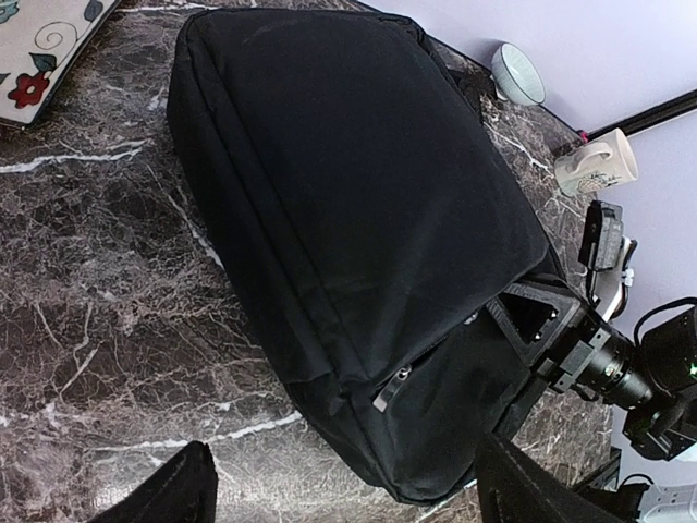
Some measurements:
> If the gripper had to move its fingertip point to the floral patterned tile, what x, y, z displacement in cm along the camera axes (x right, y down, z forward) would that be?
(-25.6, -23.0, 12.9)
